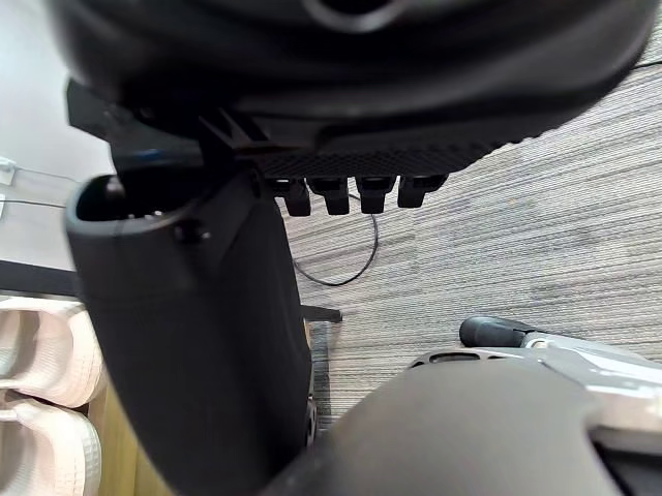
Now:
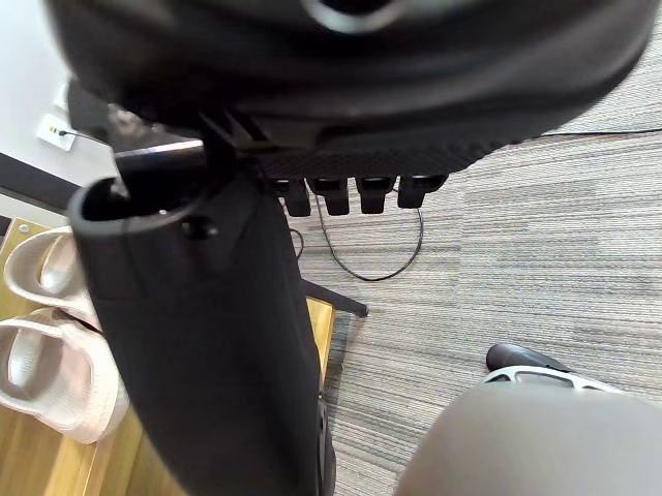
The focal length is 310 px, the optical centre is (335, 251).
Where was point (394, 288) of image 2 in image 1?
[362, 288]
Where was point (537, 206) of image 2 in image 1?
[474, 182]
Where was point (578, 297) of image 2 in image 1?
[528, 258]
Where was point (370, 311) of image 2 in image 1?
[344, 315]
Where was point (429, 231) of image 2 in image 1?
[383, 226]
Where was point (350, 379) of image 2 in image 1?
[338, 387]
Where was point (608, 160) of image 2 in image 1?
hidden
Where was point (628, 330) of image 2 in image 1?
[579, 279]
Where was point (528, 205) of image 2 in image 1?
[466, 182]
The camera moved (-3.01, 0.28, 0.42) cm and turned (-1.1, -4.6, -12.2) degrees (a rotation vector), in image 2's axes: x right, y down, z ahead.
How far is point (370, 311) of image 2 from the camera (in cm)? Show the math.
Same point in image 1: (344, 315)
Lens distortion: small
Without the rotation = (344, 315) rotated by (1.1, 4.6, 12.2) degrees = (356, 312)
Parallax in x = 356 - 370 = -14 px
Pixels from centre = 356 - 335 = 21 px
Depth = (focal length * move right - pixels from centre * move ahead) / parallax = (310 * (-3.01) - 21 * 0.42) / (-14) = (-933.1 - 8.82) / (-14) = -941.92 / (-14) = 67.3 cm
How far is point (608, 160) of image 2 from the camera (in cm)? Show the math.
Same point in image 1: hidden, so can't triangulate
Estimated depth ~ 53.1 cm
